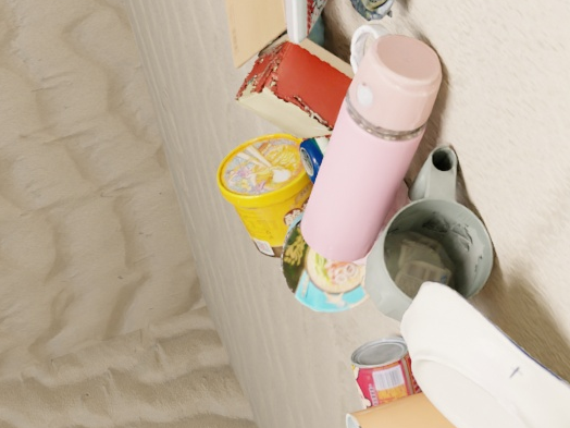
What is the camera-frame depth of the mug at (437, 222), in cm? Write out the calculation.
Edge pixels: (424, 162), (477, 294)
Physical size across the line of sight ~ 11.1 cm
Apparent size = sqrt((477 - 424)**2 + (294 - 162)**2) = 142 px
Focal length ~ 1000 px
Distance = focal length * physical size / apparent size = 1000 * 11.1 / 142 = 78.2 cm
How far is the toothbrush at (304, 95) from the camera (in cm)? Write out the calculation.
Edge pixels: (308, 42), (307, 139)
Physical size across the line of sight ~ 10.9 cm
Apparent size = sqrt((308 - 307)**2 + (139 - 42)**2) = 97 px
Distance = focal length * physical size / apparent size = 1000 * 10.9 / 97 = 112.4 cm
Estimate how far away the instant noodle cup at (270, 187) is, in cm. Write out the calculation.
Edge pixels: (270, 134), (270, 256)
Physical size across the line of sight ~ 14.9 cm
Apparent size = 256 - 134 = 122 px
Distance = focal length * physical size / apparent size = 1000 * 14.9 / 122 = 122.1 cm
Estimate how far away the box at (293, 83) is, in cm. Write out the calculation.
Edge pixels: (253, 61), (339, 110)
Physical size across the line of sight ~ 9.3 cm
Apparent size = sqrt((339 - 253)**2 + (110 - 61)**2) = 99 px
Distance = focal length * physical size / apparent size = 1000 * 9.3 / 99 = 93.9 cm
